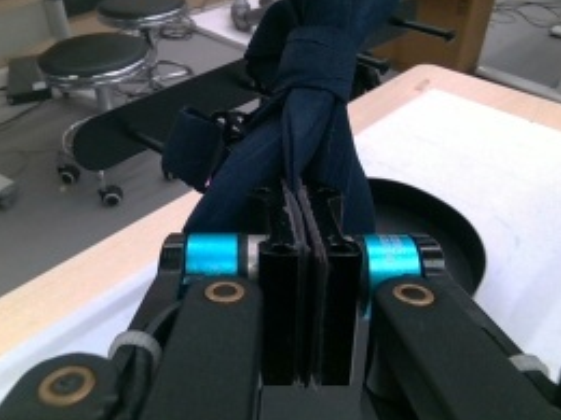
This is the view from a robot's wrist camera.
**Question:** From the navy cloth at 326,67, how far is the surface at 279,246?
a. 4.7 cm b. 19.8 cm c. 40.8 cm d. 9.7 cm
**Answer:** a

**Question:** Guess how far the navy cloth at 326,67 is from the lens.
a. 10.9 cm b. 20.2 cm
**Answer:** a

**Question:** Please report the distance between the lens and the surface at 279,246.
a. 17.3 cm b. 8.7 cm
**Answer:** b

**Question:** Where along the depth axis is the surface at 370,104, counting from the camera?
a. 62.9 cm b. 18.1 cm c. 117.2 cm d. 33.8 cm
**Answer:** a

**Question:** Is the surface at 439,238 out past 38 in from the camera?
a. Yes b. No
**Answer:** b

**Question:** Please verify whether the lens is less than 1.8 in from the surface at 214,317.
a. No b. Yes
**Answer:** a

